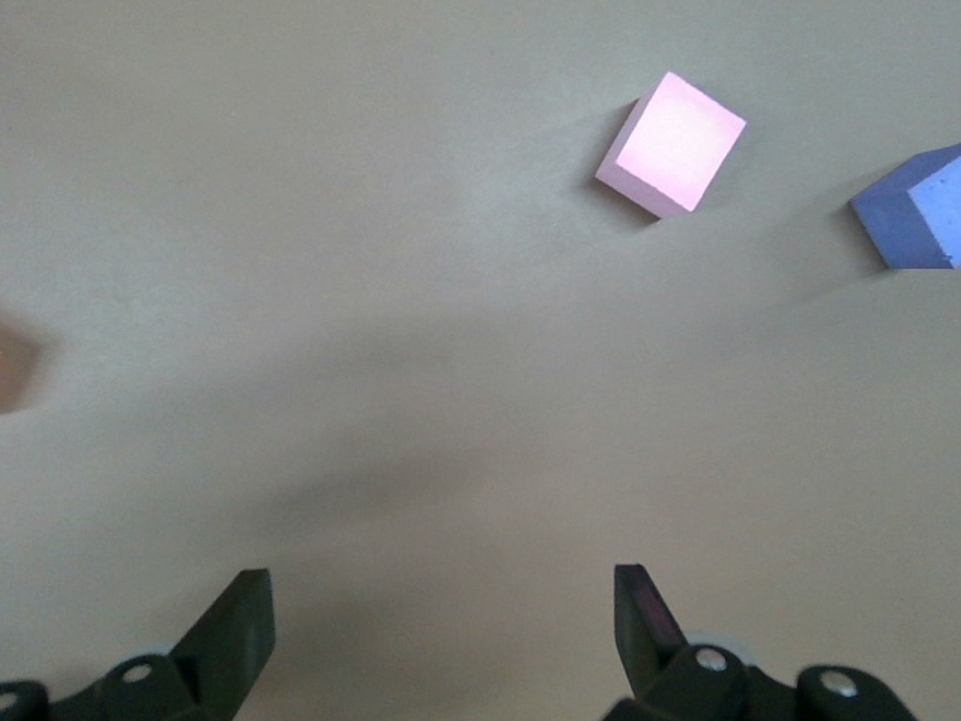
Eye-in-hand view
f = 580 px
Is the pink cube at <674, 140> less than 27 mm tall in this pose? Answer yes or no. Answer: No.
